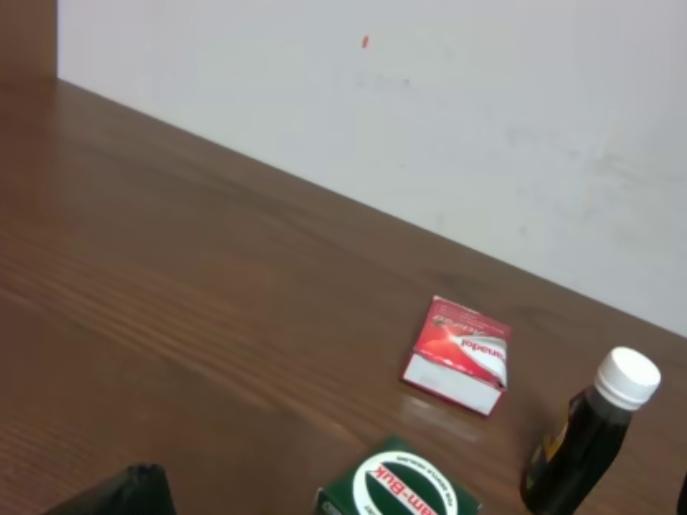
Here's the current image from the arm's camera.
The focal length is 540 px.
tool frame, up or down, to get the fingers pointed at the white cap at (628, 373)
down
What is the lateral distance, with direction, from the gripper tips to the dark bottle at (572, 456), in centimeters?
9 cm right
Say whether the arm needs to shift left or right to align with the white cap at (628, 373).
right
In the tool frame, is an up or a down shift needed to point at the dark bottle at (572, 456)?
down
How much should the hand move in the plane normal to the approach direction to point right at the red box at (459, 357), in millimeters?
31 mm right and 128 mm down
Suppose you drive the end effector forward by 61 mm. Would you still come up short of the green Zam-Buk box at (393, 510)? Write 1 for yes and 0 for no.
1
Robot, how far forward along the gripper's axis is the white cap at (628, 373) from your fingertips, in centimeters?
16 cm
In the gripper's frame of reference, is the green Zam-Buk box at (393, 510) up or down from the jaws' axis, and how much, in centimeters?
13 cm down
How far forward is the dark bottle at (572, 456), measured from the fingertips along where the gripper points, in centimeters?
16 cm
